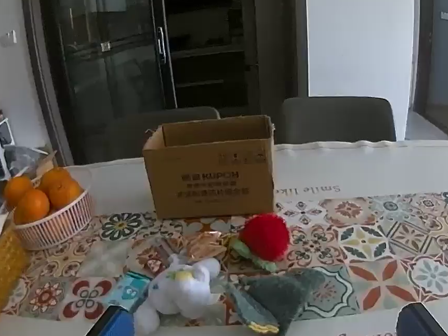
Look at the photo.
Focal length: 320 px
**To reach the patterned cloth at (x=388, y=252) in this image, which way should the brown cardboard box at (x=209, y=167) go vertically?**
Down

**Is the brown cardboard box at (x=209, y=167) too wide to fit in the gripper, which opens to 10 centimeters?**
Yes

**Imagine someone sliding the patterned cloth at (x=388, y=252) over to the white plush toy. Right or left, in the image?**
Left

